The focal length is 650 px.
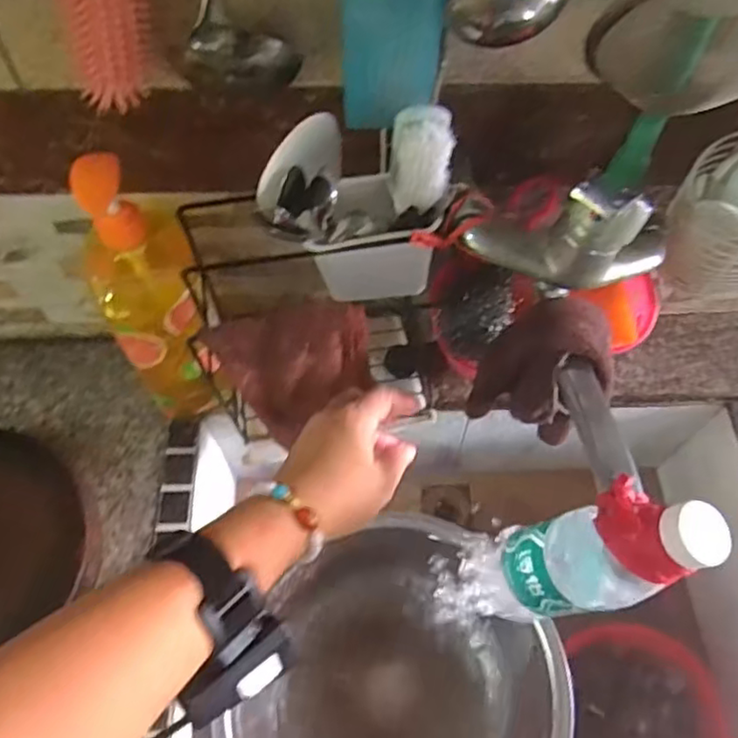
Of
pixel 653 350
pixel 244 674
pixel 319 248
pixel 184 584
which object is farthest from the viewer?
pixel 653 350

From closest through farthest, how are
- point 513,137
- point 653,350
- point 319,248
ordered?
1. point 319,248
2. point 513,137
3. point 653,350

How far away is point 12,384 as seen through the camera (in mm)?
720

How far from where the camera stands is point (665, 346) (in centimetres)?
74.1

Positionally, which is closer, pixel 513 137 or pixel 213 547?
pixel 213 547

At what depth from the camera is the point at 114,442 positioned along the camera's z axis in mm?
691

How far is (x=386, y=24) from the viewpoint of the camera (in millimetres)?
378

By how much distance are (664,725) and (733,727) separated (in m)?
0.090

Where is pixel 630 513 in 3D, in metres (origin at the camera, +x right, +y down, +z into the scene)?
(0.138, 0.077, 0.342)

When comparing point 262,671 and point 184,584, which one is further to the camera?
point 262,671

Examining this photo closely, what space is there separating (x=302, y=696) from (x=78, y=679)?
1.796 ft

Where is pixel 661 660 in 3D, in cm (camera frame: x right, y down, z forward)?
(33.5, 33.4, 73.9)

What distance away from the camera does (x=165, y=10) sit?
16.65 inches

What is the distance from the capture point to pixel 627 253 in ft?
1.584

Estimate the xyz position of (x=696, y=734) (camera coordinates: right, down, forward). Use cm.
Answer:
(35.5, 39.7, 70.0)

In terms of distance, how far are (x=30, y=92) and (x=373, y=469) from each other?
37.6 cm

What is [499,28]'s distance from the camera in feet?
1.215

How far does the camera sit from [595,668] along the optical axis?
76.6 cm

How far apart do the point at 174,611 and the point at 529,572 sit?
0.213 metres

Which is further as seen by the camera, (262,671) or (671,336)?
(671,336)

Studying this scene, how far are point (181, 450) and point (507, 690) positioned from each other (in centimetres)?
45.7

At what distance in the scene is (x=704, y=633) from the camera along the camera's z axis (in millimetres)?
783

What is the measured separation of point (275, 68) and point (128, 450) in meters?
0.433
